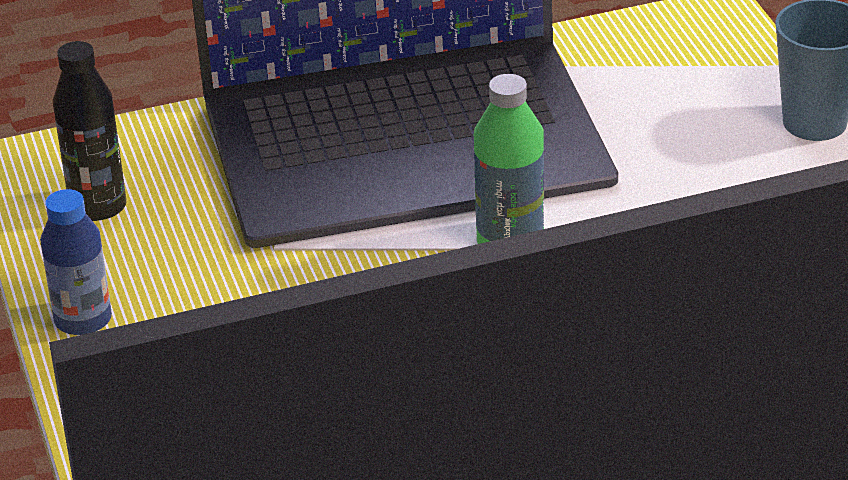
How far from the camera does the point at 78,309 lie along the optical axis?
6.436 ft

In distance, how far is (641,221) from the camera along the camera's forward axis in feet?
4.95

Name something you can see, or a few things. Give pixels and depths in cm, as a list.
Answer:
- bottle (74, 266): 193.5 cm

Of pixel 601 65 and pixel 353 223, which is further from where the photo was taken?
pixel 601 65

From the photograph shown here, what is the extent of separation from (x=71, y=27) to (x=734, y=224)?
2485 millimetres

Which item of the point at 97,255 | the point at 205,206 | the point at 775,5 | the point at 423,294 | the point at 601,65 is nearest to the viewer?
the point at 423,294

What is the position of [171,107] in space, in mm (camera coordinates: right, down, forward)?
(-232, -122, 2228)

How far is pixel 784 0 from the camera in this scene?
12.661 ft

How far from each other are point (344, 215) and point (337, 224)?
0.041 ft

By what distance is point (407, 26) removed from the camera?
87.50 inches

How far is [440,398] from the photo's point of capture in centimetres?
153.5

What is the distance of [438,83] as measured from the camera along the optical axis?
7.273 feet

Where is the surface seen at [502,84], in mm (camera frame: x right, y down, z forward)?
(63, -125, 1958)

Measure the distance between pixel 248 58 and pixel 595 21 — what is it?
0.34 meters

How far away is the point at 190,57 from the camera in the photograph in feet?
12.43

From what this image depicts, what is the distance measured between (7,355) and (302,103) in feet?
3.84

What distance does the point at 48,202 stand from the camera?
6.307ft

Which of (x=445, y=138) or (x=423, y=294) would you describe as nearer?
(x=423, y=294)
